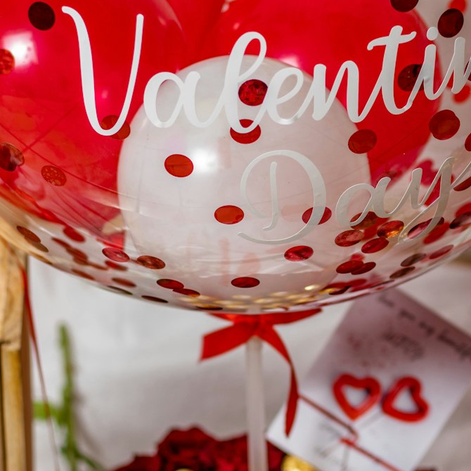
Relative to the camera, the red ribbon bow seen at x=265, y=334 sits at a depth of 102.9 centimeters.
The z-distance from the camera to the gift card tag seen at x=379, y=393 is 110.8 centimeters.
Seen from the camera, the spot at pixel x=391, y=107 lies at a depth of 78.4 centimeters.
The camera depth at the spot at pixel x=43, y=181 is 82.5 centimeters.
The spot at pixel x=172, y=136 appears at a camera distance of 78.4 centimeters.
Looking through the camera, the spot at pixel x=330, y=371 is about 111.9 centimeters away.
